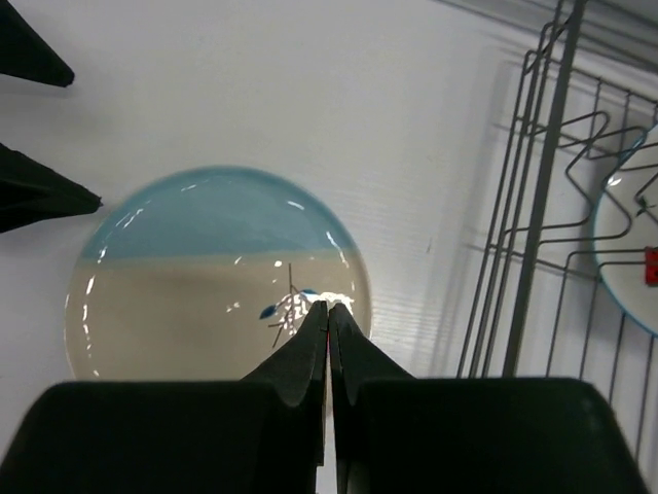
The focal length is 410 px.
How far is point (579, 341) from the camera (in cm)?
32.8
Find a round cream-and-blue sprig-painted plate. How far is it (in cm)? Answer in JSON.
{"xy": [202, 275], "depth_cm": 28.8}
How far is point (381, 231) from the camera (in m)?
0.316
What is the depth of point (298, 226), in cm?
30.4
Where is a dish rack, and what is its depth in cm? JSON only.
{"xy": [545, 318], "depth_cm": 32.6}
